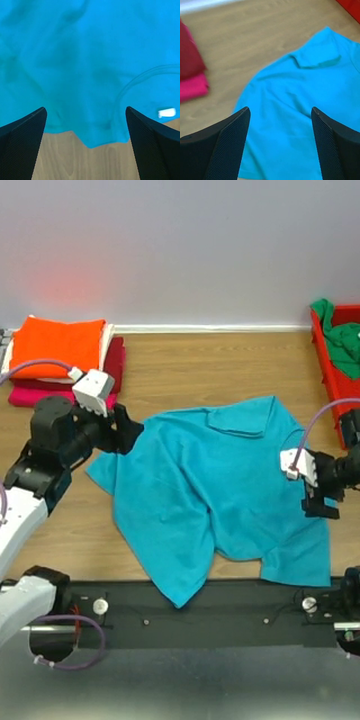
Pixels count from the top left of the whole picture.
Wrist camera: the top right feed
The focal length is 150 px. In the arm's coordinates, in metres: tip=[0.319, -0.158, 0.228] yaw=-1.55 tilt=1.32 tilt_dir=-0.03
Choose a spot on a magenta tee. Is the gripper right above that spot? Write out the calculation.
Magenta tee: pixel (183, 92)
Where the gripper would land: (266, 138)
Error right in the image ≈ -0.186 m
Error up in the image ≈ 0.089 m
Image right, in the arm's axes = (cos(yaw), sin(yaw)) = (cos(-1.55), sin(-1.55)) = (0.021, -1.000)
Image up, in the arm's axes = (-sin(yaw), cos(yaw)) = (1.000, 0.021)
Move = error right × image right + error up × image up = -0.186 × (0.021, -1.000) + 0.089 × (1.000, 0.021) = (0.085, 0.188) m
New position = tip + move = (0.319, -0.158) + (0.085, 0.188) = (0.404, 0.030) m
Length of the move = √(0.085² + 0.188²) = 0.206 m
Lined up (within 0.02 m)? 0.206 ≥ 0.02, so no
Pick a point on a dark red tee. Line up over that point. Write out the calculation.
Dark red tee: pixel (185, 52)
Where the gripper would land: (266, 138)
Error right in the image ≈ -0.197 m
Error up in the image ≈ 0.178 m
Image right, in the arm's axes = (cos(yaw), sin(yaw)) = (cos(-1.55), sin(-1.55)) = (0.021, -1.000)
Image up, in the arm's axes = (-sin(yaw), cos(yaw)) = (1.000, 0.021)
Move = error right × image right + error up × image up = -0.197 × (0.021, -1.000) + 0.178 × (1.000, 0.021) = (0.174, 0.201) m
New position = tip + move = (0.319, -0.158) + (0.174, 0.201) = (0.493, 0.043) m
Length of the move = √(0.174² + 0.201²) = 0.266 m
Lined up before moving (within 0.02 m)? 0.266 ≥ 0.02, so no
